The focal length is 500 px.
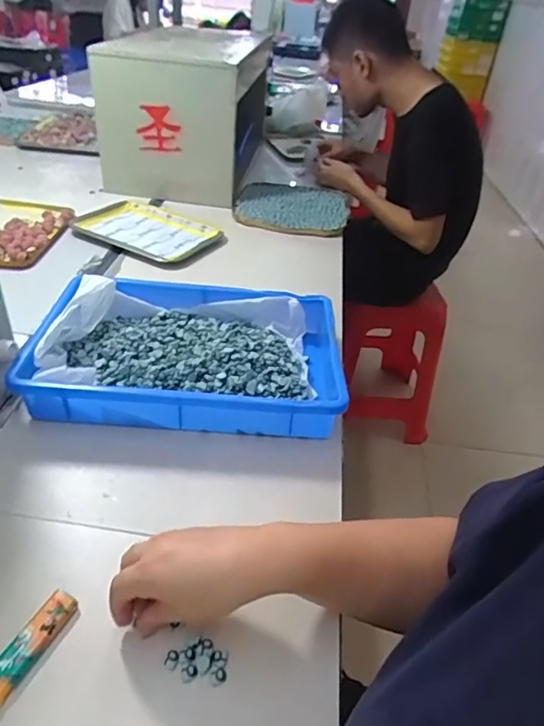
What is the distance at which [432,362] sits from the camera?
5.177 ft

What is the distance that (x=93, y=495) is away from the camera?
49.3cm

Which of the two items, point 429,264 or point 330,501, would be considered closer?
point 330,501

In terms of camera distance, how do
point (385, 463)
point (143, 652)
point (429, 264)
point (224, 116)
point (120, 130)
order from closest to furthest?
point (143, 652) < point (224, 116) < point (120, 130) < point (429, 264) < point (385, 463)

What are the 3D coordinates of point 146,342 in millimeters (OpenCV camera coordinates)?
(-162, -26, 646)

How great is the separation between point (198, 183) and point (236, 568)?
1008 millimetres

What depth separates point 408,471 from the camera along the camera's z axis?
175.0 centimetres

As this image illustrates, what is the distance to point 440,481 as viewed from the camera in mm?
1776

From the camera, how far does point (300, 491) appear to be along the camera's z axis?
526mm

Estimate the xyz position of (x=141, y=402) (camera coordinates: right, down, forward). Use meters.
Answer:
(-0.140, 0.043, 0.538)

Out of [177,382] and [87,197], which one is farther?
[87,197]

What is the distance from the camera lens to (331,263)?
3.586 ft

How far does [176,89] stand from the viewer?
98.4 centimetres

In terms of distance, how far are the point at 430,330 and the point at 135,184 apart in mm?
921

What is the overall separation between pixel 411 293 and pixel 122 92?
0.94m

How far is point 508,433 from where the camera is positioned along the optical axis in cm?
189.3

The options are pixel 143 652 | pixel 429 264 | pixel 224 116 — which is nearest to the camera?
pixel 143 652

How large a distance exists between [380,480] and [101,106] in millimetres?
1381

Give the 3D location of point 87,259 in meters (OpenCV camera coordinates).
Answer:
(-0.330, -0.185, 0.901)

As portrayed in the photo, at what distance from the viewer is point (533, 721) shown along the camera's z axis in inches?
8.39

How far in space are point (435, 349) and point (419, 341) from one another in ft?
1.10

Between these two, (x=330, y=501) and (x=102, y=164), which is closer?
(x=330, y=501)

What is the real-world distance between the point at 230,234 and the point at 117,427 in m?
0.61
